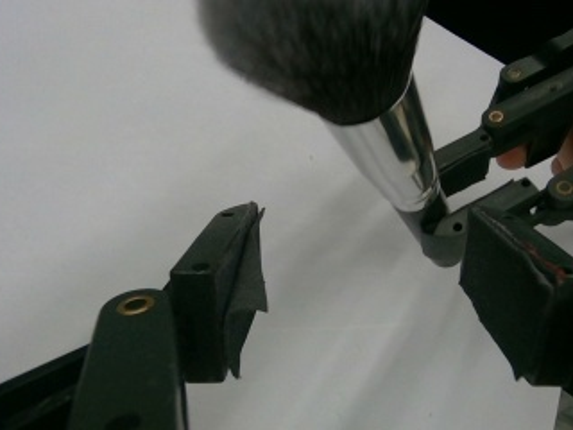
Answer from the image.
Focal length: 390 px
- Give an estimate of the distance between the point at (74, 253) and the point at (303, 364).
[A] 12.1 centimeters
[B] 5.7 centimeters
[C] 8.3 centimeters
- A
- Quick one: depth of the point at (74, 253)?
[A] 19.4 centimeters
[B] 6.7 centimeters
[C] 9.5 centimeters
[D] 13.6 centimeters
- A
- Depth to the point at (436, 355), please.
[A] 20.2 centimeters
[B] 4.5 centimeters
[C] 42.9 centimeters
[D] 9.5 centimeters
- A
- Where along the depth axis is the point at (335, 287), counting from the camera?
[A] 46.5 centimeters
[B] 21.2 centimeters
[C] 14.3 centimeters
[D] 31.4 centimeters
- B
